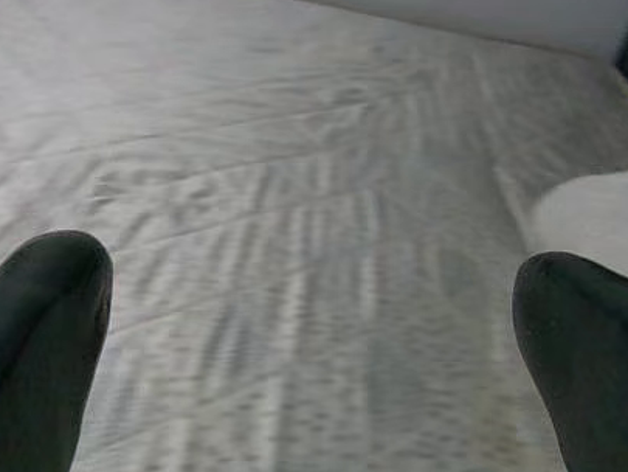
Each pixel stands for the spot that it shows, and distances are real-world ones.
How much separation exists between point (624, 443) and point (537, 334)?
0.025 meters

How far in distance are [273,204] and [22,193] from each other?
0.896 feet

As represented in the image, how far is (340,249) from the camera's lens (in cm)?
68.6

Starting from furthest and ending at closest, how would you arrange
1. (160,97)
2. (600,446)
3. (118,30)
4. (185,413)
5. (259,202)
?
1. (118,30)
2. (160,97)
3. (259,202)
4. (185,413)
5. (600,446)

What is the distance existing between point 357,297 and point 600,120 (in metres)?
0.685

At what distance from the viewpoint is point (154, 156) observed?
75.3 centimetres

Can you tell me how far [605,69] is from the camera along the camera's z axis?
128.7 centimetres

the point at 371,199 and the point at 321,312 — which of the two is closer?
the point at 321,312

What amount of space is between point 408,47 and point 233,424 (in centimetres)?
91.1

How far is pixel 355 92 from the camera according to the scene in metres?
1.010

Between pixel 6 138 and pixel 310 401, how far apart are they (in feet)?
1.591

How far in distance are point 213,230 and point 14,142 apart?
273 mm

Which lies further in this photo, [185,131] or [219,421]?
[185,131]

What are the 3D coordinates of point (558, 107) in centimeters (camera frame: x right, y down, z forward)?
(41.7, -21.8, 110.3)

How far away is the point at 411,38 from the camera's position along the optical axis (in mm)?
1245

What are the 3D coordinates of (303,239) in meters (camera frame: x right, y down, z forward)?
(-0.012, 0.004, 0.686)

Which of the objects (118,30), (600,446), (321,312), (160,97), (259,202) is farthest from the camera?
(118,30)

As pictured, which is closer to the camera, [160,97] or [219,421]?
[219,421]

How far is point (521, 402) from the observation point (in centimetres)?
57.5

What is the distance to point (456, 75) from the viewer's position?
1137 mm

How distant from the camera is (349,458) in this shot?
48.3cm

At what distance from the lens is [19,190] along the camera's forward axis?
65.1cm

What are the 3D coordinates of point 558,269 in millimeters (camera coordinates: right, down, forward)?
(36, 5, 96)
